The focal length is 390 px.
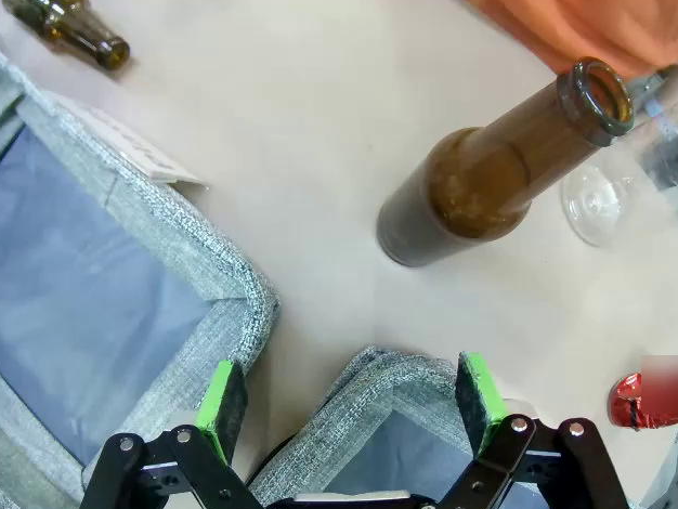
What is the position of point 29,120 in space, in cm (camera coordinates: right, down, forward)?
(-24.0, -10.5, 22.4)

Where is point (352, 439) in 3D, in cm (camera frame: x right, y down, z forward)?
(0.9, 11.8, 23.2)

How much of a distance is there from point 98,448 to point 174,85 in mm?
271

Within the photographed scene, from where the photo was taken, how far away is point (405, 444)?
0.241m

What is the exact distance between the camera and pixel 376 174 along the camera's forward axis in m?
0.276

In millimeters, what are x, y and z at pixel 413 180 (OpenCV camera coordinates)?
(39, -39, 202)

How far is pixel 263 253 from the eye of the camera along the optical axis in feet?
0.840

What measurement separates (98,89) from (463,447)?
0.391 metres

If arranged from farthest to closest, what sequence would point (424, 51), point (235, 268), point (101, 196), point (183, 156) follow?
point (424, 51) → point (183, 156) → point (101, 196) → point (235, 268)

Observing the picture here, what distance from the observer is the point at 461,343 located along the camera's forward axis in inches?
10.48

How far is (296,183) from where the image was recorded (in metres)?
0.266

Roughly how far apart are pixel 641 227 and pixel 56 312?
1.686ft

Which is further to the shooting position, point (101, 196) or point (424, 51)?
point (424, 51)

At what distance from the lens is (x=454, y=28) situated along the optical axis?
310mm

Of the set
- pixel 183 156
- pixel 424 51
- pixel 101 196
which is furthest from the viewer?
pixel 424 51

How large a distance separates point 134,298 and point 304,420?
13.8 cm

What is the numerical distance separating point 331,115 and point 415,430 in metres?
0.231

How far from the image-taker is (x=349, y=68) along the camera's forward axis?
0.287 m

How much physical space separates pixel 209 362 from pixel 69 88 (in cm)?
25.3

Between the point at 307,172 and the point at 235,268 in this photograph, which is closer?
the point at 235,268

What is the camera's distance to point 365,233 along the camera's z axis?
0.268 m

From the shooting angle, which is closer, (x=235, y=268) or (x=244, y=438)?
(x=235, y=268)

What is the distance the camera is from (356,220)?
0.881ft
